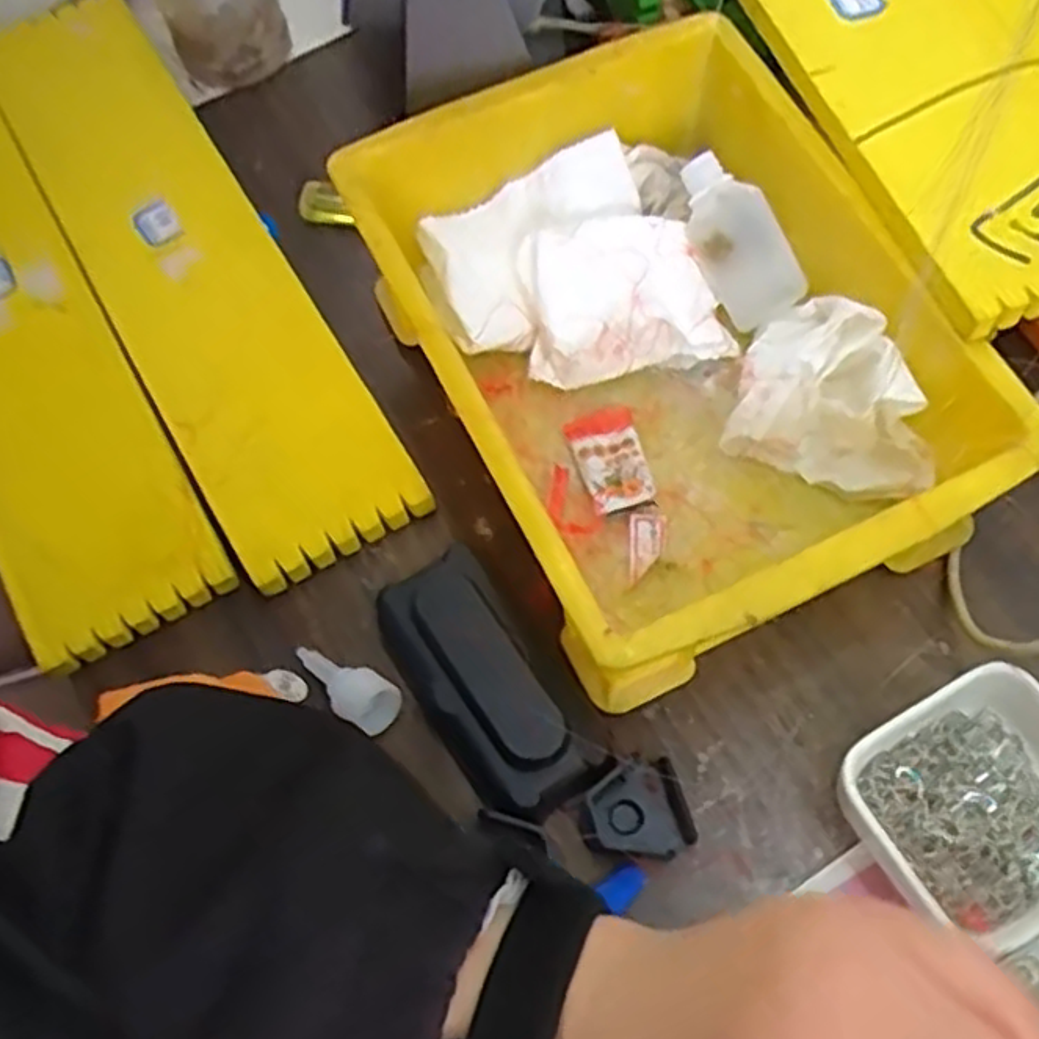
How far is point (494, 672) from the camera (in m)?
0.332
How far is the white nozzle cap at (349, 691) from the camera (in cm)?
35.3
